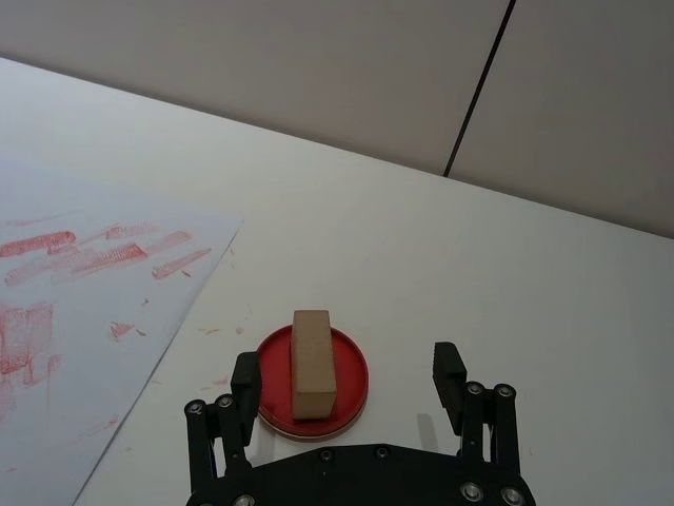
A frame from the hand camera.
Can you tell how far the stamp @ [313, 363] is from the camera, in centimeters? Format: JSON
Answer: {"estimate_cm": 19.4}
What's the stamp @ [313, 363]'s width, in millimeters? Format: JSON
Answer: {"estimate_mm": 20}
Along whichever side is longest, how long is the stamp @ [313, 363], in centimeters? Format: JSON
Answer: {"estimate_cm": 5.3}
